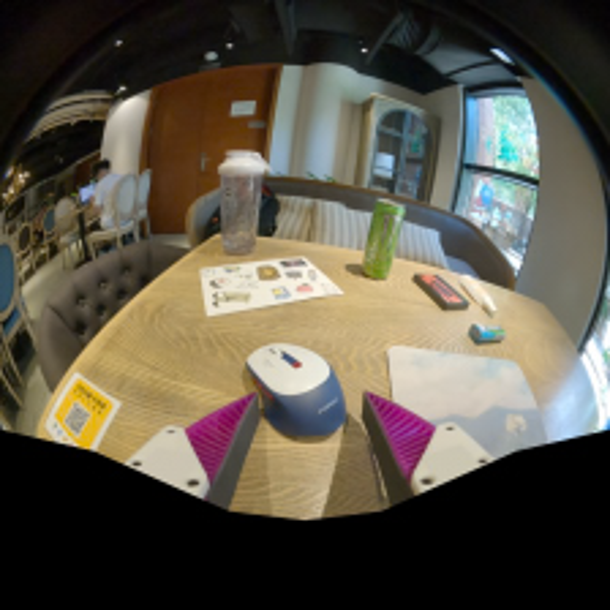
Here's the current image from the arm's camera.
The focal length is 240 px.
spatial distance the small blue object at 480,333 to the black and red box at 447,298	4.5 inches
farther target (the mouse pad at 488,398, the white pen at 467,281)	the white pen
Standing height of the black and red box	0.6 inches
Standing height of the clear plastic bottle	8.2 inches
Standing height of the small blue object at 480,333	0.9 inches
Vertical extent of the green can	5.6 inches
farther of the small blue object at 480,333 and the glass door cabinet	the glass door cabinet
